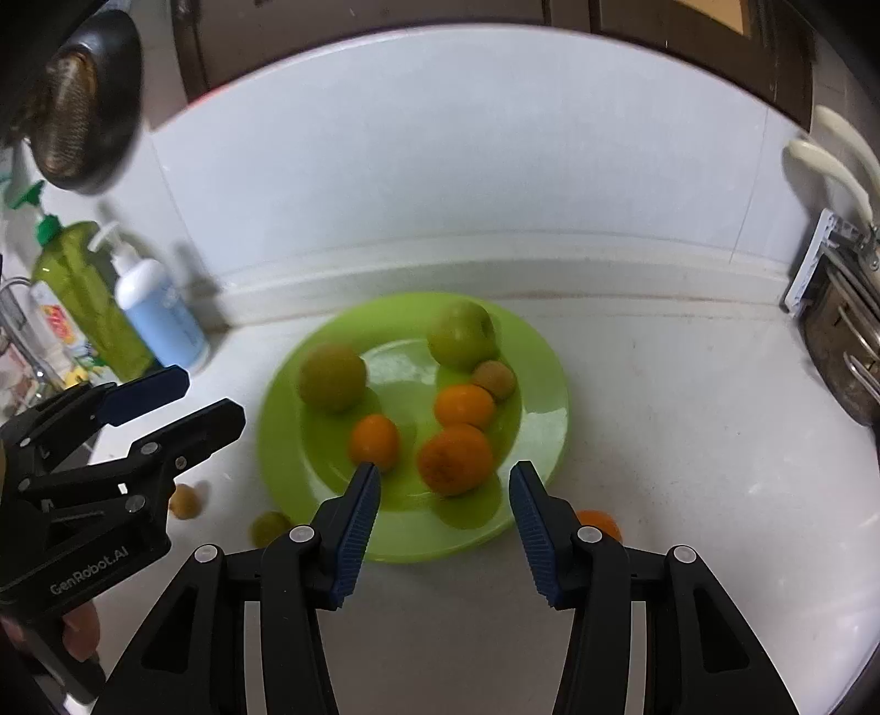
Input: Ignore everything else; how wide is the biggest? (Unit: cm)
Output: 4.0 cm.
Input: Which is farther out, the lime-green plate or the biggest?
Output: The lime-green plate.
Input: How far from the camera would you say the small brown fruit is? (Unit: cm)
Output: 21.9 cm.
